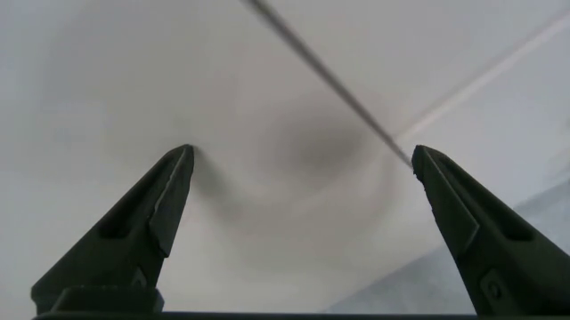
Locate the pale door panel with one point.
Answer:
(266, 80)

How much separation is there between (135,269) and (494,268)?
10.1 cm

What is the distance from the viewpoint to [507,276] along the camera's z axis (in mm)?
77

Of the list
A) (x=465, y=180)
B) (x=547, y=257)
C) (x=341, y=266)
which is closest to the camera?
(x=547, y=257)

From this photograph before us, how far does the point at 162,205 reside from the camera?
0.314 feet

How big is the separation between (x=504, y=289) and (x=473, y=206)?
2.7cm

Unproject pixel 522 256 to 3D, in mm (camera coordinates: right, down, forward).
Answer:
(63, 26, 76)

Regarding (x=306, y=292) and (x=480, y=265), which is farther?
(x=306, y=292)

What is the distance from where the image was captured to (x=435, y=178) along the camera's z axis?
118mm

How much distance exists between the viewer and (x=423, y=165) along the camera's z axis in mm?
130

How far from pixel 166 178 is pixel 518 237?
113 millimetres

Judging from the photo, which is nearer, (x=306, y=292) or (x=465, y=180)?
(x=465, y=180)

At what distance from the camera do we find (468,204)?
0.097 meters

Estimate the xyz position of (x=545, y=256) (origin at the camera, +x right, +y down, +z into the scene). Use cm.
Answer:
(6.7, 2.5, 7.3)

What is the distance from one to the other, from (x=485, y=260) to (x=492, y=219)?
0.014 meters

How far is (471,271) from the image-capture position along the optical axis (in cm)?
9.2

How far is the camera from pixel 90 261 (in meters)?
0.075

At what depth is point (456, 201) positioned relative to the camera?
0.337ft
